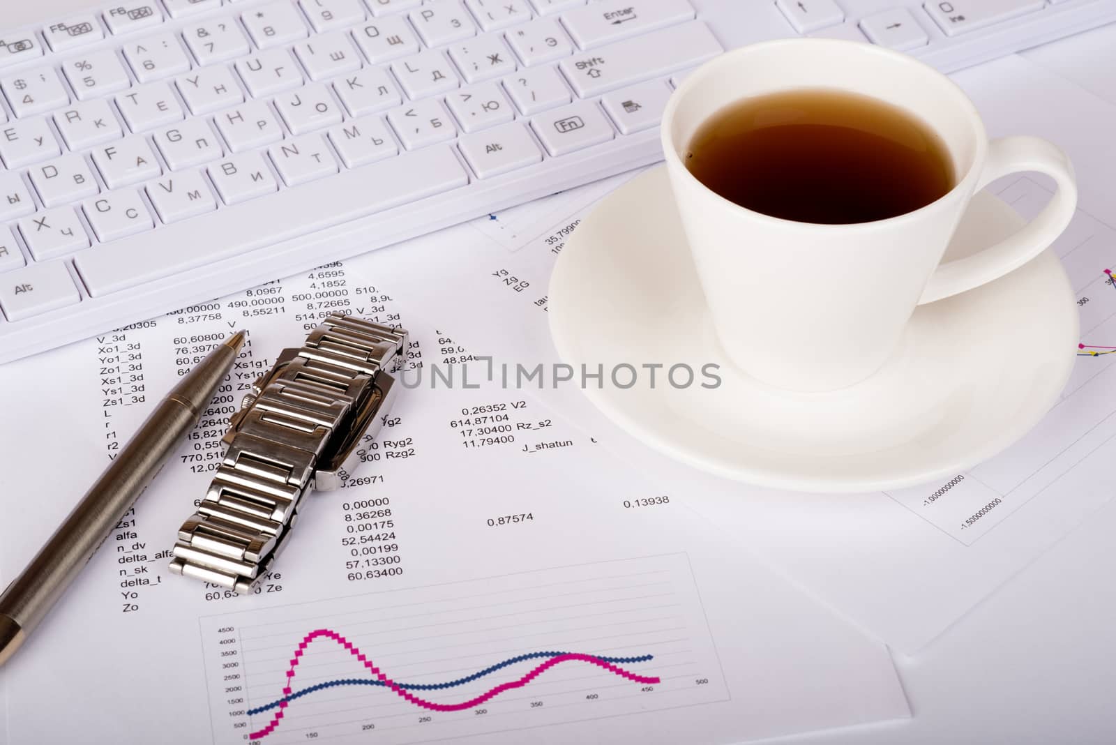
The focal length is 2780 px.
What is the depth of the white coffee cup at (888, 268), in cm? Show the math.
Edges: (669, 185), (1076, 185)
Real size ≈ 11.5 cm
Apparent size = 1076 - 669 = 407 px
Depth = focal length * real size / apparent size = 2780 * 11.5 / 407 = 78.6 cm
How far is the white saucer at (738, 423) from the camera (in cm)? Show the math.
Edges: (548, 290), (1061, 397)
Real size ≈ 15.1 cm
Apparent size = sqrt((1061 - 548)^2 + (397 - 290)^2) = 524 px
Depth = focal length * real size / apparent size = 2780 * 15.1 / 524 = 80.1 cm
